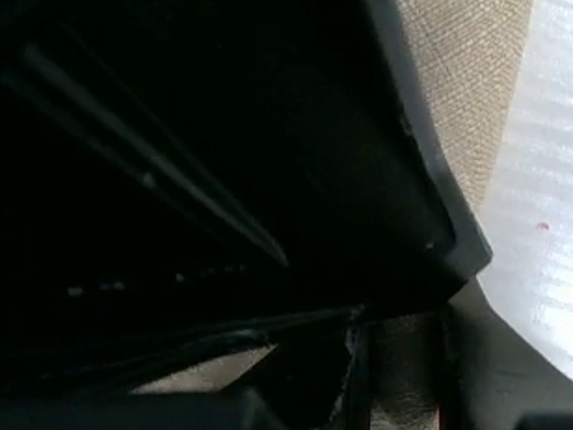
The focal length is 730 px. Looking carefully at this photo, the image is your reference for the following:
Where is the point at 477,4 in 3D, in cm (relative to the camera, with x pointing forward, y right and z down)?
(12.0, 3.2, -3.6)

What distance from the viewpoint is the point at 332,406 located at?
7.7cm

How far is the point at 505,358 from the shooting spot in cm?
9.1

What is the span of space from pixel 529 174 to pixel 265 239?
81mm

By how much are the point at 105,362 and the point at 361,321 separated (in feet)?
0.127

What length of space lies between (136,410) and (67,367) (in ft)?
0.149

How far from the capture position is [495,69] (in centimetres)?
12.4

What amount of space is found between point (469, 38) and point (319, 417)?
75 mm

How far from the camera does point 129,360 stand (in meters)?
0.082

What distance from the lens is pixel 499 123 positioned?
0.128m

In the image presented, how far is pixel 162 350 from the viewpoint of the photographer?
0.084 metres

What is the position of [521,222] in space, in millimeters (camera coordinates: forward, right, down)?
(145, 48, 2)

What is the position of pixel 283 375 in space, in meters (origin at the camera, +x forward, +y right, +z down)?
(0.090, 0.000, 0.019)

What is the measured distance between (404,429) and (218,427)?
101mm

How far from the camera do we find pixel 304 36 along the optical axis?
0.060m

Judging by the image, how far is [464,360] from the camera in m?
0.092

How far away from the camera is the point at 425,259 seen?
0.326ft
